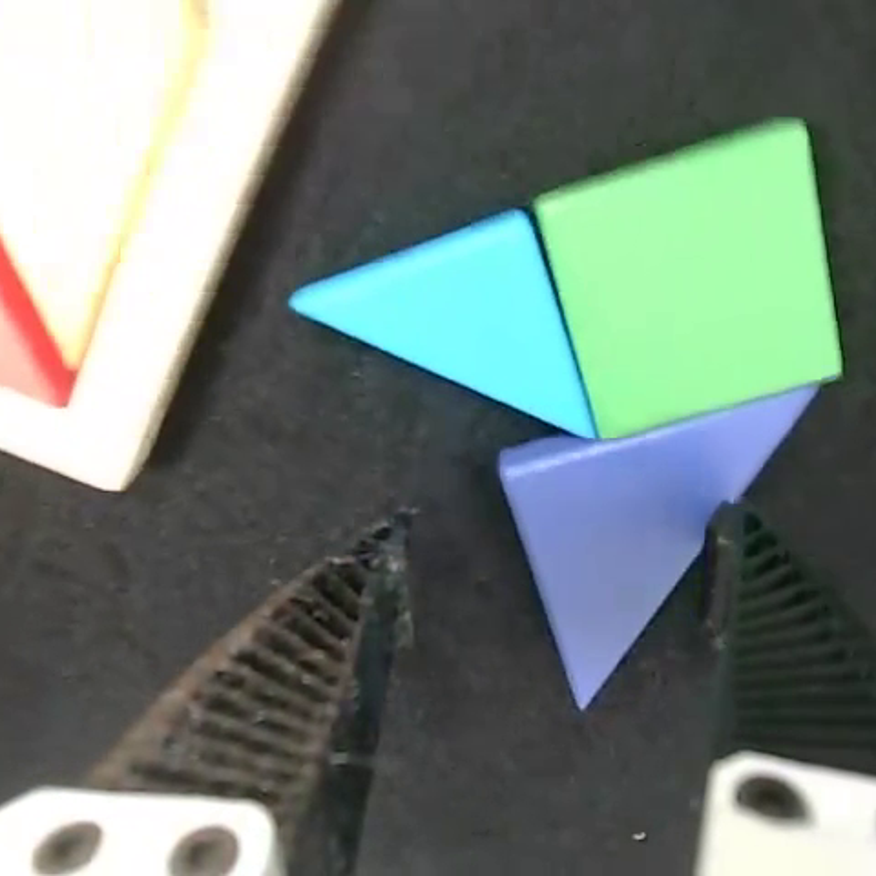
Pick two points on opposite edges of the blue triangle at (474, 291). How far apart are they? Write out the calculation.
Physical size ≈ 2.5 cm
Opposite edges: (439, 374), (510, 210)
Apparent size = √((510 − 439)² + (374 − 210)²) = 179 px
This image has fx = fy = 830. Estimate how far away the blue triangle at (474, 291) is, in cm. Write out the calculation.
Distance from the camera = focal length × physical size / apparent size = 830 × 2.5 / 179 = 11.6 cm
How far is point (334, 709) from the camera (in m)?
0.090
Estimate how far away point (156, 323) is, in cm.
11.5
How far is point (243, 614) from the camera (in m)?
0.143
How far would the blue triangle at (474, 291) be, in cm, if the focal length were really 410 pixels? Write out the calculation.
Distance from the camera = focal length × physical size / apparent size = 410 × 2.5 / 179 = 5.7 cm
